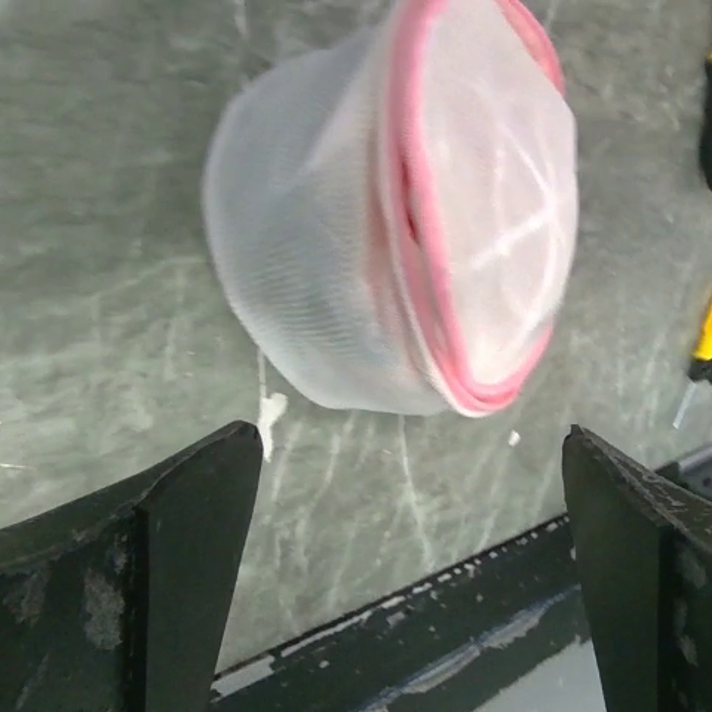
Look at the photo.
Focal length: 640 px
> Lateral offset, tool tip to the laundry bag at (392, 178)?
left: 0.007 m
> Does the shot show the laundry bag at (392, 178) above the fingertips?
yes
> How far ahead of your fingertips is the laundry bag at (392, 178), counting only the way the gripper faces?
approximately 0.078 m
